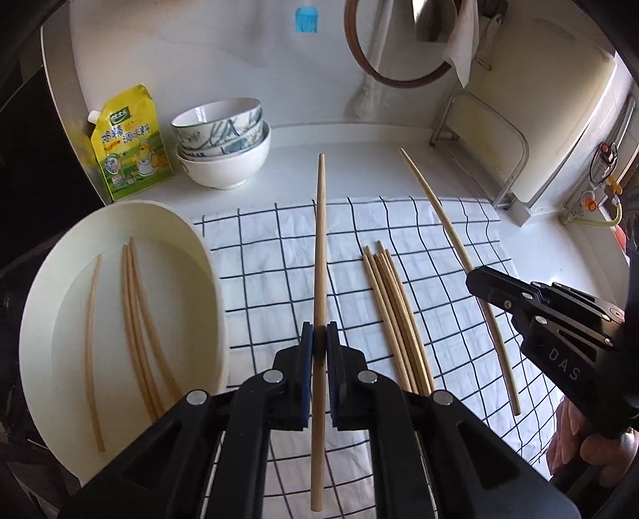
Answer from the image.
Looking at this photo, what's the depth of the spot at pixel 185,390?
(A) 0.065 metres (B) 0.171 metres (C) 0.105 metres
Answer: (B)
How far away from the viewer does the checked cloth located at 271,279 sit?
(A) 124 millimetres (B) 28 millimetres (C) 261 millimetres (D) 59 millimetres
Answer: (C)
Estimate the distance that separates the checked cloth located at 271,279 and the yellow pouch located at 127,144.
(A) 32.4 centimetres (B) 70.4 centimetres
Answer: (A)
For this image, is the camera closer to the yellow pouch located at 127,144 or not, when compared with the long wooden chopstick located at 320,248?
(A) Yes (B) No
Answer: (B)
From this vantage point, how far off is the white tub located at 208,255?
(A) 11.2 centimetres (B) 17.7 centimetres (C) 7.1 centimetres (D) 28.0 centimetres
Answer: (B)
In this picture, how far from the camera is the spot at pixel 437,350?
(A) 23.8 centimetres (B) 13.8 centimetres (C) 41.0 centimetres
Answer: (A)
